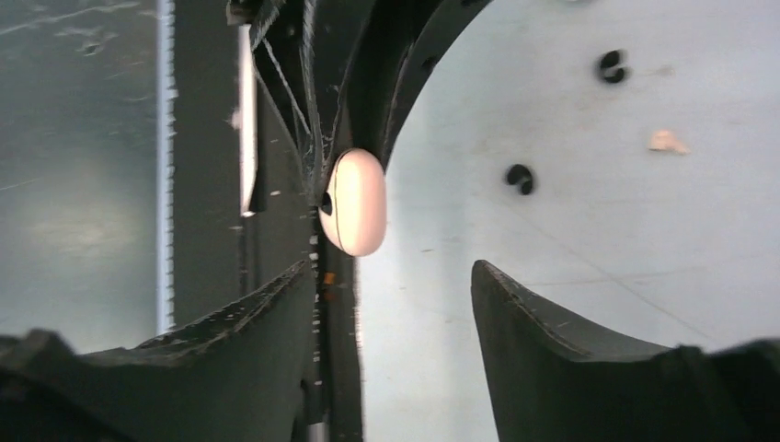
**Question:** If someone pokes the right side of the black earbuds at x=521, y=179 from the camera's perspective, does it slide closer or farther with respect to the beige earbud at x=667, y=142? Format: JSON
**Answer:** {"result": "farther"}

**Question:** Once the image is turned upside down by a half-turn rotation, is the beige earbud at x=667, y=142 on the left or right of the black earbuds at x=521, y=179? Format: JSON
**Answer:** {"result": "left"}

